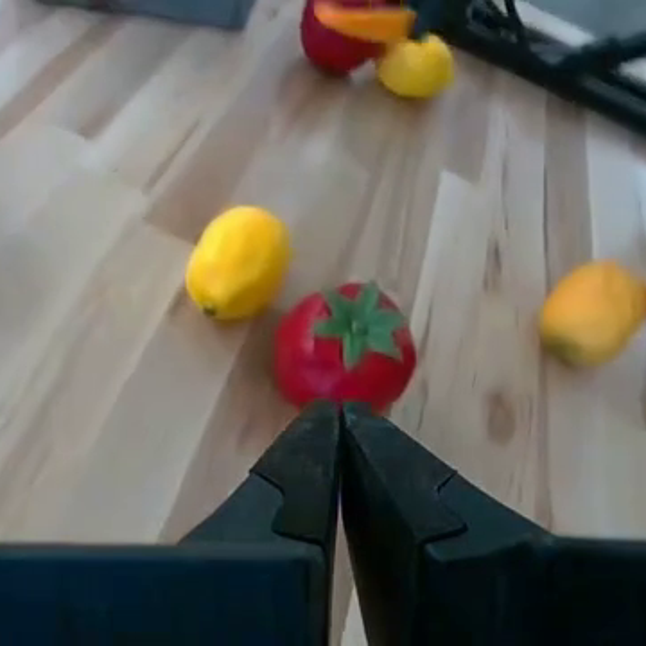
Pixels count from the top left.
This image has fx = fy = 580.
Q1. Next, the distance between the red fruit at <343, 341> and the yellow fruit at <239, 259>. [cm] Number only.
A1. 7.0

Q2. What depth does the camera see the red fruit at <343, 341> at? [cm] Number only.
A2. 25.3

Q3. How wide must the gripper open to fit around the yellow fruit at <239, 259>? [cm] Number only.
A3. 4.6

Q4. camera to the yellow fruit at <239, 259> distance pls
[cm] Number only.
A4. 28.4

